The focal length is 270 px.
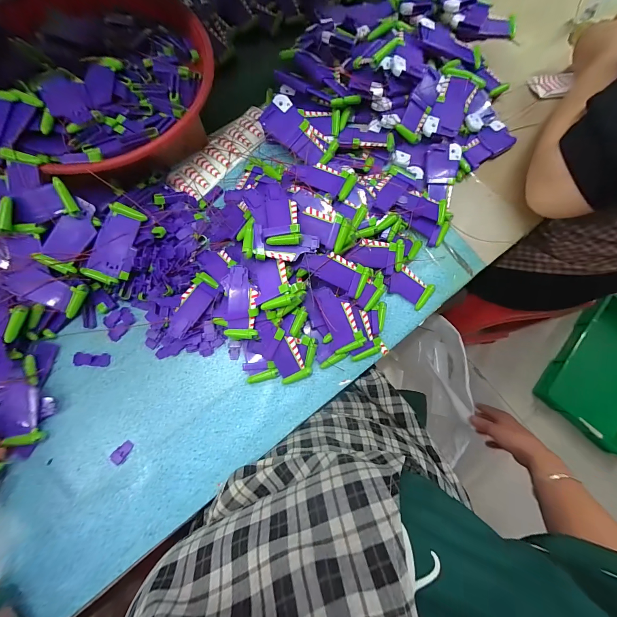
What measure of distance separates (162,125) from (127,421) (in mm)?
376

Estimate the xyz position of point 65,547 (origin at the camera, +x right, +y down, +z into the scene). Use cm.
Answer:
(-28.1, 27.8, 31.4)

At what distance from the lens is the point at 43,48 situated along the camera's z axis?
367 millimetres

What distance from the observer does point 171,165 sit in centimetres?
41.9

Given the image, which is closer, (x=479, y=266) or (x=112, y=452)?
(x=112, y=452)

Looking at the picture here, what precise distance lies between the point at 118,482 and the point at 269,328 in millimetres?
262

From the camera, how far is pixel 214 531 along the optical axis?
0.23 m

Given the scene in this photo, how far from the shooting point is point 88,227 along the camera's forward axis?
33.6cm

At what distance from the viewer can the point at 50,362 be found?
35.1cm

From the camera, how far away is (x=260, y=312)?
1.118 feet

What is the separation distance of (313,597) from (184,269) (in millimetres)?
353

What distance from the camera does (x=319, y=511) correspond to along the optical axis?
20.6 centimetres

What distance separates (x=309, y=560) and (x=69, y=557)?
331 mm

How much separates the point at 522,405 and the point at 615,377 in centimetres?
35.9

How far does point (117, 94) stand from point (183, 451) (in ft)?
1.52

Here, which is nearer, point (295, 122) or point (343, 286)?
point (343, 286)

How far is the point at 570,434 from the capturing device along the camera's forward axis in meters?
1.10

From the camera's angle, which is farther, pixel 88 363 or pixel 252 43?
pixel 252 43

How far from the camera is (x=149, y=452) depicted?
0.34 m

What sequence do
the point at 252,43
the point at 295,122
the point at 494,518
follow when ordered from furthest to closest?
the point at 494,518, the point at 252,43, the point at 295,122

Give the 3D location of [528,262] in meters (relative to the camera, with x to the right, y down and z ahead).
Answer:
(0.417, -0.086, 0.514)

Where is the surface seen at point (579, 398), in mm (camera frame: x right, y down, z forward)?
(1110, 370, 1108)

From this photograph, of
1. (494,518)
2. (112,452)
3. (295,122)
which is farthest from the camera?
(494,518)
